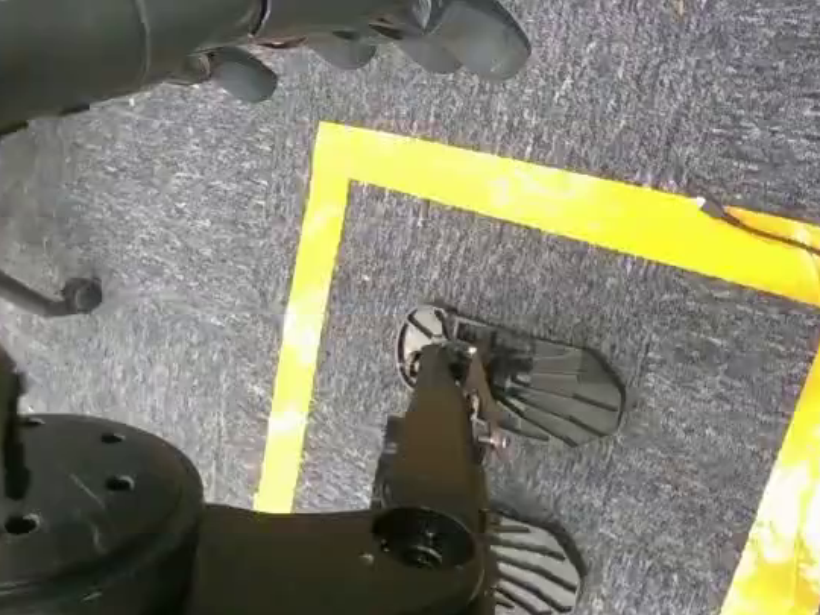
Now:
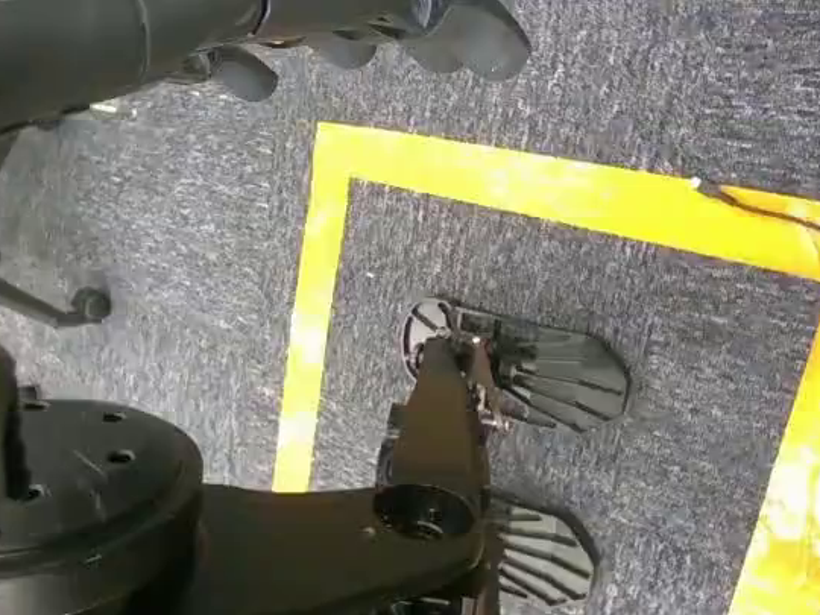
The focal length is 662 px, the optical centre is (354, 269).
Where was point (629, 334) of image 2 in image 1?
[626, 351]
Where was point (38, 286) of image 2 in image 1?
[27, 273]
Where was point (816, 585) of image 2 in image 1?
[803, 609]
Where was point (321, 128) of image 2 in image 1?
[322, 127]
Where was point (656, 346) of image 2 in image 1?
[653, 364]
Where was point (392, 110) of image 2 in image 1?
[395, 113]
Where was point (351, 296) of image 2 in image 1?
[346, 299]
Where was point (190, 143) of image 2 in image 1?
[188, 136]
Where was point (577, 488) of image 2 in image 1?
[567, 501]
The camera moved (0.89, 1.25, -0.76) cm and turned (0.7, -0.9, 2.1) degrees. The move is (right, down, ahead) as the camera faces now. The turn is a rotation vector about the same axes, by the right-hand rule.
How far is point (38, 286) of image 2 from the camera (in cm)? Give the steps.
Match in image 1: (27, 273)
Lens distortion: small
With the camera's turn undone = (27, 273) rotated by (-0.7, 0.9, -2.1) degrees = (40, 293)
Parallax in y = 293 - 286 = 7 px, too small to triangulate
Depth ≈ 124.3 cm
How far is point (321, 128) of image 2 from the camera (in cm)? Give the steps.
Match in image 1: (322, 127)
Lens distortion: small
With the camera's turn undone = (322, 127) rotated by (-0.7, 0.9, -2.1) degrees = (327, 137)
Parallax in y = 137 - 128 = 9 px, too small to triangulate
Depth ≈ 81.4 cm
